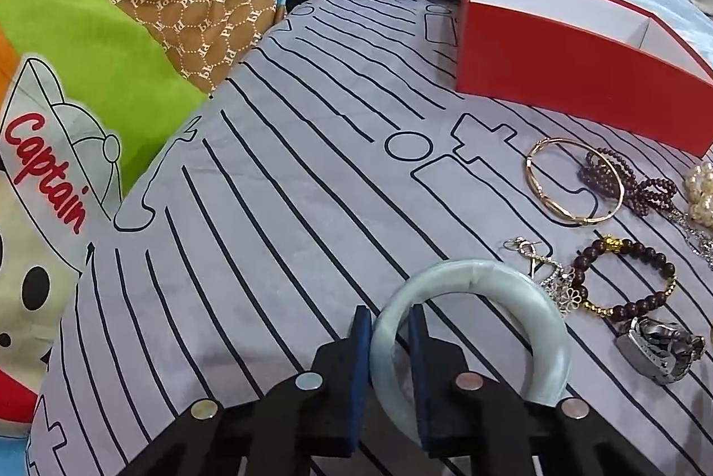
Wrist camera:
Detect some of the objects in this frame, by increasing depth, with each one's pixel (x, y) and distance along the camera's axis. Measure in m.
silver chain bracelet: [559, 285]; 0.139 m
brown bead bracelet: [582, 263]; 0.142 m
dark bead necklace: [658, 193]; 0.173 m

